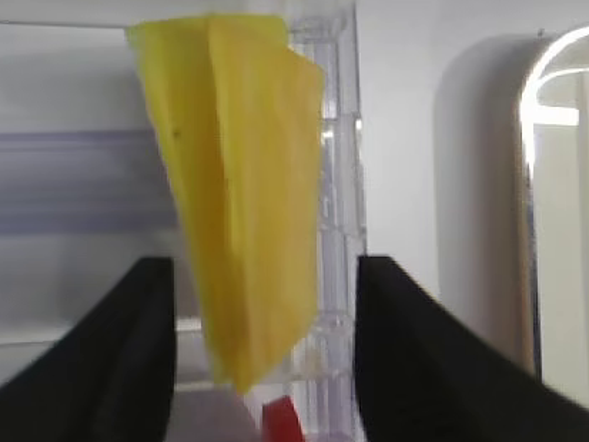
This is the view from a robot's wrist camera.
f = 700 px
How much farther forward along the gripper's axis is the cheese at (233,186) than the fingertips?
Estimated 4.3 centimetres.
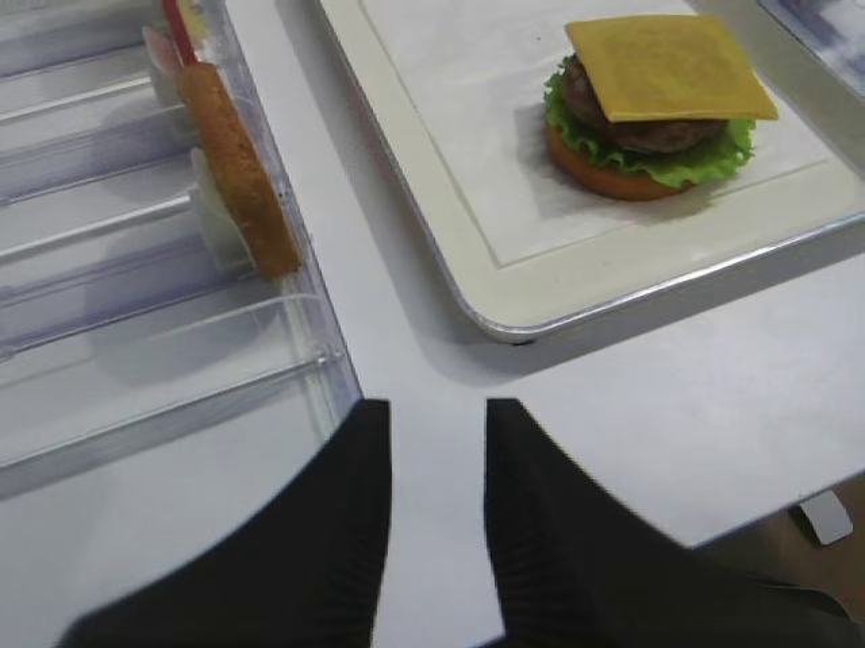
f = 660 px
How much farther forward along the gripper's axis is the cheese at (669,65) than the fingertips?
Estimated 25.8 centimetres.
